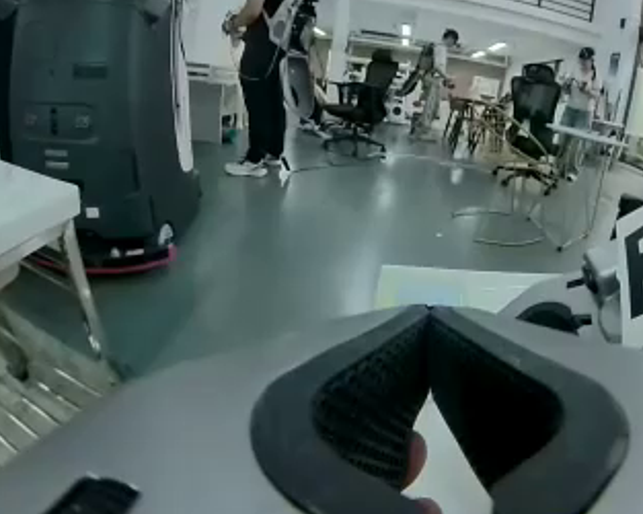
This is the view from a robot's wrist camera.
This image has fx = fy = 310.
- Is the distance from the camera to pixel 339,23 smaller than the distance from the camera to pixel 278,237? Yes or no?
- No
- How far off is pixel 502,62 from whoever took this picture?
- 3.88 meters
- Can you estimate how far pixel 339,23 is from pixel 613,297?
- 5.58 meters
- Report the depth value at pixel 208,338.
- 0.98 meters
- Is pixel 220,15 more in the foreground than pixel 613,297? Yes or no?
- No
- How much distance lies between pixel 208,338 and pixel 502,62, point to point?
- 5.58 meters
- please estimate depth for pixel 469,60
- 4.01 meters
